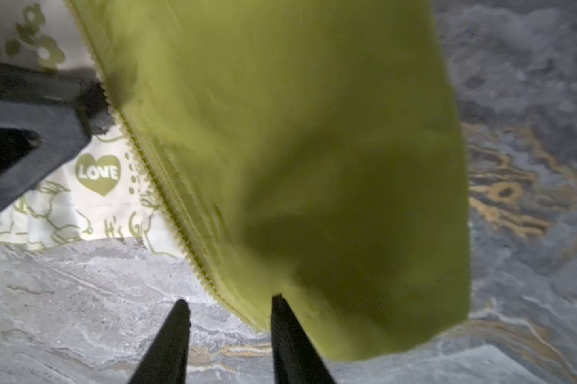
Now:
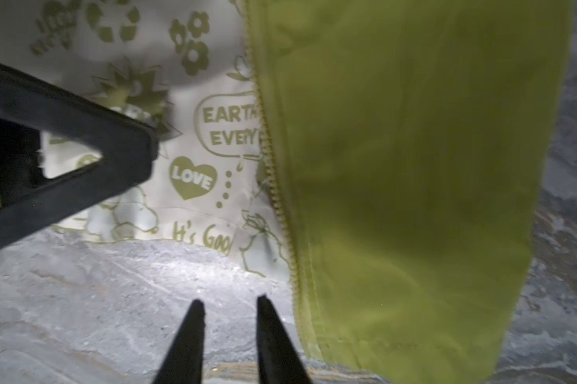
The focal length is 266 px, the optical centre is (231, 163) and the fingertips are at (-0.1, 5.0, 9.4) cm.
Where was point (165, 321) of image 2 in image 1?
[102, 315]
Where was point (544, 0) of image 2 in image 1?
out of view
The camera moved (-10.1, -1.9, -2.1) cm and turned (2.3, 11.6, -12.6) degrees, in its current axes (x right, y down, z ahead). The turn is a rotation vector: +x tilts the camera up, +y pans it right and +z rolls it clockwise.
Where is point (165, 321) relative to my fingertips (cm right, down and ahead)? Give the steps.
In image 1: (102, 315)
Lens distortion: small
Without the rotation = (102, 315) rotated by (-2.3, -11.6, 12.6) degrees = (-16, 310)
Disparity in x = -16 - 165 = -181 px
Pixels from centre = -16 - 231 = -247 px
Depth = (focal length × move right - pixels from centre × move ahead) / disparity = (266 × (-10.1) - (-247) × (-2.1)) / (-181) = (-2686.6 - 518.7) / (-181) = -3205.3 / (-181) = 17.7 cm
Right of the camera ≈ -4.4 cm
Down from the camera ≈ 9.9 cm
From the fingertips = (right, down, depth) - fingertips = (-4.4, 9.9, 17.7) - (-0.1, 5.0, 9.4) = (-4.3, 4.9, 8.3) cm
Between the fingers? no
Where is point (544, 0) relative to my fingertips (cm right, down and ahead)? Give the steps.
In image 1: out of view, so can't triangulate
Depth ≈ 11.1 cm
Right of the camera ≈ 13.1 cm
Down from the camera ≈ -6.4 cm
From the fingertips = (right, down, depth) - fingertips = (13.1, -6.4, 11.1) - (-0.1, 5.0, 9.4) = (13.2, -11.4, 1.7) cm
Between the fingers? no
